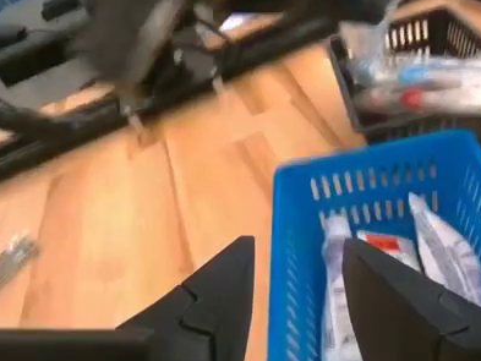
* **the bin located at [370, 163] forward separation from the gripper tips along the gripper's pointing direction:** 12.8 centimeters.
